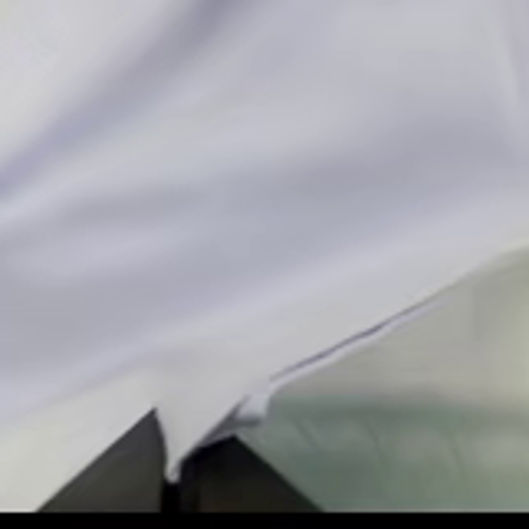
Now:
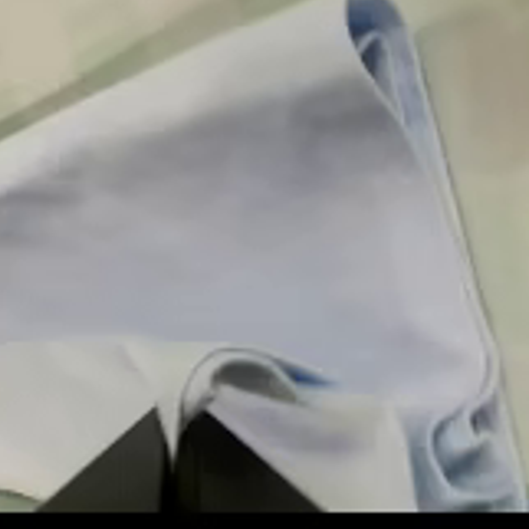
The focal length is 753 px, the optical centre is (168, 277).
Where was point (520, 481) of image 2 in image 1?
out of view
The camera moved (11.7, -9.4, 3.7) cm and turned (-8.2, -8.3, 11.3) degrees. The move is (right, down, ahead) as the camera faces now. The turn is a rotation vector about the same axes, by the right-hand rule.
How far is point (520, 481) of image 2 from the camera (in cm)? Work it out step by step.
In image 1: out of view, so can't triangulate
Depth: about 22.1 cm
